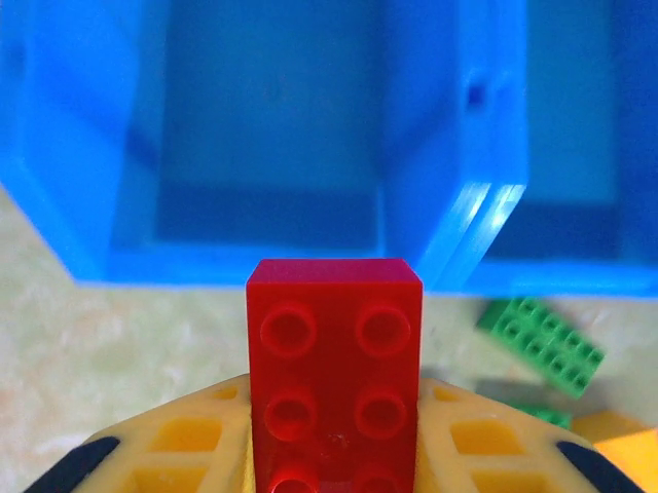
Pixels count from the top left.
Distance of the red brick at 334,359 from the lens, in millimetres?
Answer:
74 mm.
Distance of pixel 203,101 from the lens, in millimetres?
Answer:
230 mm.
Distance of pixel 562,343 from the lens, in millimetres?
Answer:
221 mm.
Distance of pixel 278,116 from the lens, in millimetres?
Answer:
234 mm.
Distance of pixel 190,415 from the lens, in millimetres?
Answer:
72 mm.
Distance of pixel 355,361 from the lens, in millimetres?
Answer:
74 mm.
